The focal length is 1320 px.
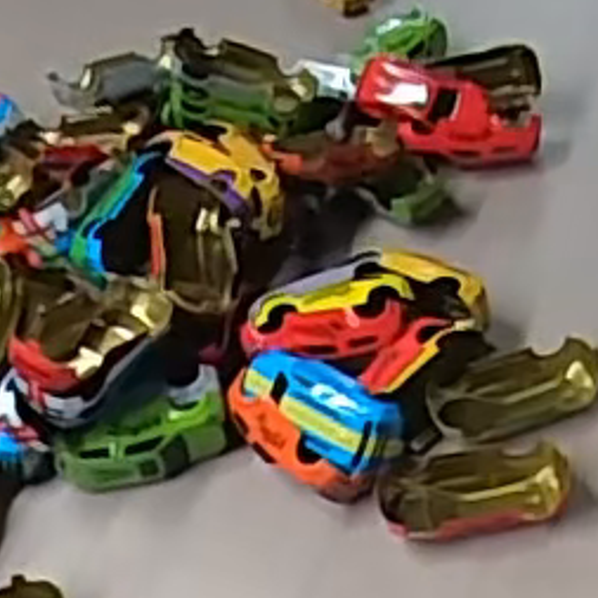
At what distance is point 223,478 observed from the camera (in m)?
0.482

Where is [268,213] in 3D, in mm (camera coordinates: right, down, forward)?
(-12, -33, 509)

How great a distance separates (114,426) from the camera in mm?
477

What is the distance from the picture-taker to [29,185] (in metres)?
0.573

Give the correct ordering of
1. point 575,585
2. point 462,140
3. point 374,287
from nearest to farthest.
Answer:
1. point 575,585
2. point 374,287
3. point 462,140

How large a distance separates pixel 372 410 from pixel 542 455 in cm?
6.1

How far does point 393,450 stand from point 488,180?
0.507ft

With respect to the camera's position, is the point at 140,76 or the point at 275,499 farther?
the point at 140,76

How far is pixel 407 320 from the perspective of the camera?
1.617ft

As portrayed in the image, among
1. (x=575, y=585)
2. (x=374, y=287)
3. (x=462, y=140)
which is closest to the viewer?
(x=575, y=585)

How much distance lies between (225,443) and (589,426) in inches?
5.21

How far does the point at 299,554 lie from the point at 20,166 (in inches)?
8.87

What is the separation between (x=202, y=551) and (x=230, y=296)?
101mm

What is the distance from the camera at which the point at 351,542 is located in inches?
17.81

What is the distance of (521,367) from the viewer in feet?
1.574

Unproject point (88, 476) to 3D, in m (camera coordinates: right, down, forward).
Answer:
(-0.075, 0.063, 0.479)

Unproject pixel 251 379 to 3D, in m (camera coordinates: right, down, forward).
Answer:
(-0.017, 0.029, 0.478)

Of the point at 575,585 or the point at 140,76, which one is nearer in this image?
the point at 575,585

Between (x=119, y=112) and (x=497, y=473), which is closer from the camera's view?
(x=497, y=473)

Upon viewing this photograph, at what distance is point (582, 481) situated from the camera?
1.484 ft

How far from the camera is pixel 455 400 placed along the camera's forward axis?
1.579 ft

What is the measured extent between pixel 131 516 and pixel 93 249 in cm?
10.3

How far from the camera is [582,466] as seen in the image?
0.456 meters
